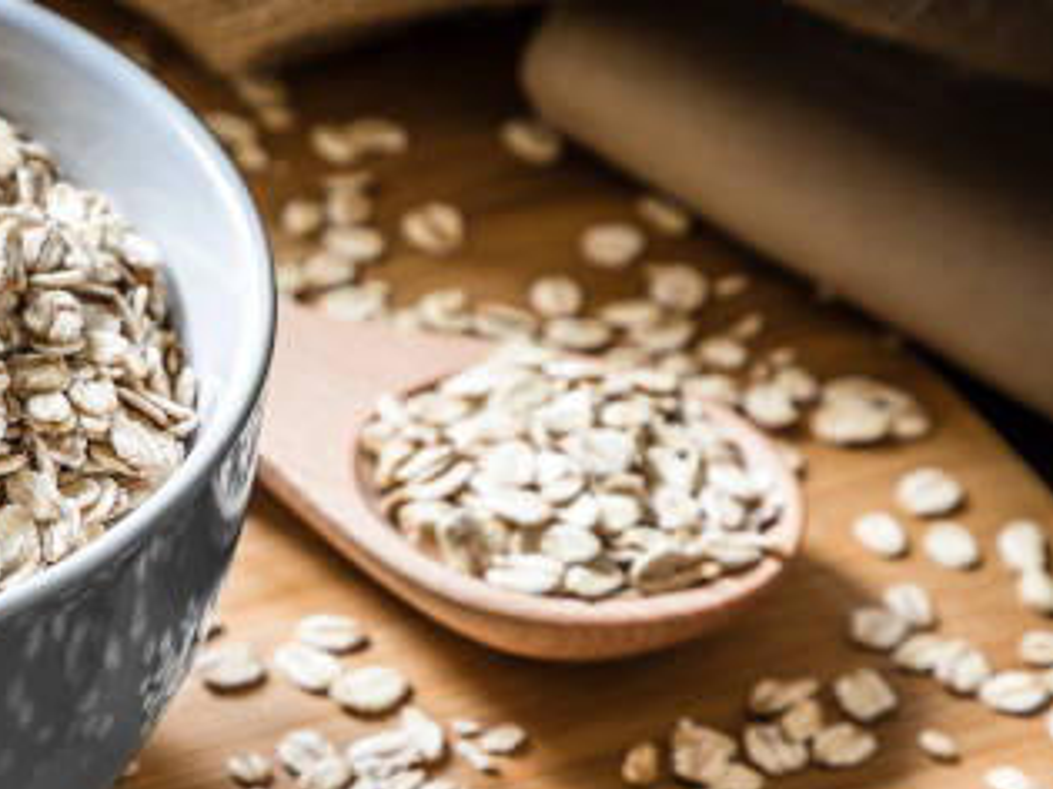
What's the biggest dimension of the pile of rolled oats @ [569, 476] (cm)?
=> 6.2 cm
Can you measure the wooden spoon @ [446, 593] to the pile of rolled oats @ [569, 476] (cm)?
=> 2.6 cm
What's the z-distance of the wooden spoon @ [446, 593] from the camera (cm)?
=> 43.8 cm
